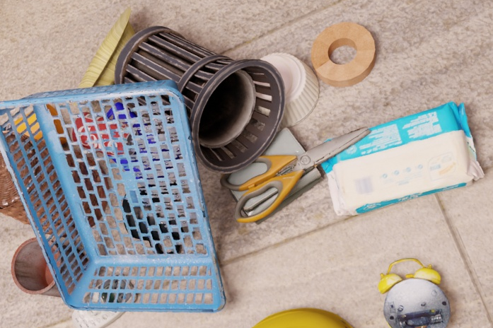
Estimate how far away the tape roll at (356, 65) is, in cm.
98.6
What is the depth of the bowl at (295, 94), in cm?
99.5
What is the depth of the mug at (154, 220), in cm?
102.1
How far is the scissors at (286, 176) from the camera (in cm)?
92.7
